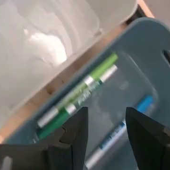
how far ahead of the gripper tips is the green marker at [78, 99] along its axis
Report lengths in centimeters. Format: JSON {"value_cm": 8.3}
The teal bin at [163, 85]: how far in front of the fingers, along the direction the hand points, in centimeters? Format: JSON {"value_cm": 10.0}
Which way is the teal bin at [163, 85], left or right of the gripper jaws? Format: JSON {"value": "right"}
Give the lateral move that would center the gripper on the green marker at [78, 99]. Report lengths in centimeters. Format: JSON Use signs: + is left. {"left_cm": 2.9}
